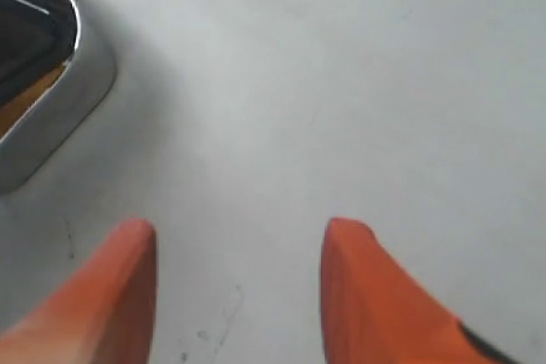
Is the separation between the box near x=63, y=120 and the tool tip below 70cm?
Yep
